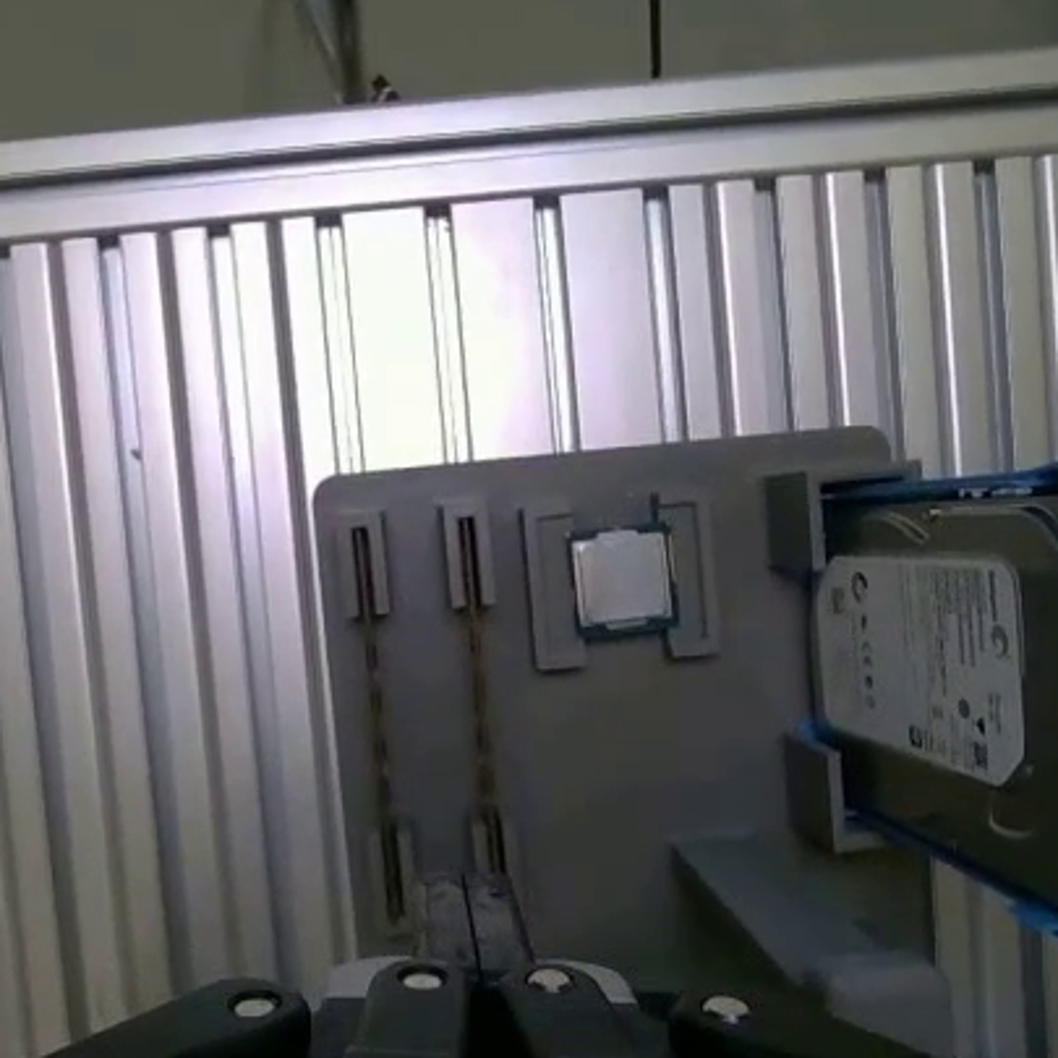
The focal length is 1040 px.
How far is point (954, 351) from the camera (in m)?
0.371
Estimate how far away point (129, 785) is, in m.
0.377
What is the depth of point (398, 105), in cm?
35.9
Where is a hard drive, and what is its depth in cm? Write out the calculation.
Location: (1004, 701)
Edge pixels: (1004, 885), (1008, 483)
Span in pixels = √((1008 - 1004)² + (885 - 483)²) = 402 px
True span ≈ 10.3 cm
Depth = focal length · true span / span in pixels = 1040 · 10.3 / 402 = 26.6 cm
